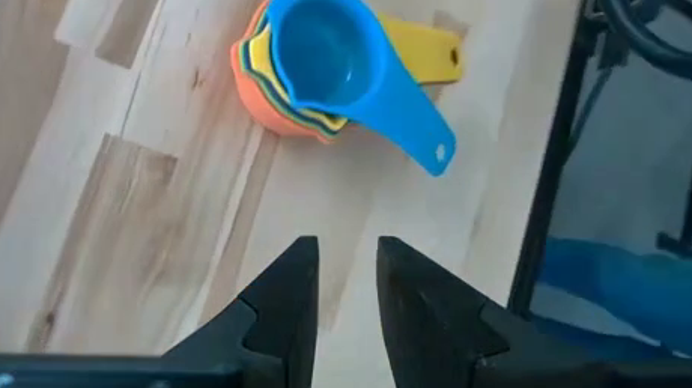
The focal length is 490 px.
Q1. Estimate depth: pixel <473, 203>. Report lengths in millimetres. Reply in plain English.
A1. Somewhere near 382 mm.

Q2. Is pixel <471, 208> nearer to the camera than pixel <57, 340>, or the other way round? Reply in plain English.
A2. Pixel <57, 340> is the nearer one.

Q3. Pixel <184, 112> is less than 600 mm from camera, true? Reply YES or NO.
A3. YES

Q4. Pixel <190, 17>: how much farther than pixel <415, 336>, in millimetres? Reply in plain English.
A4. Looks like 209 mm.

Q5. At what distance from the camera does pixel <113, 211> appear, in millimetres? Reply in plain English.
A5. 272 mm.

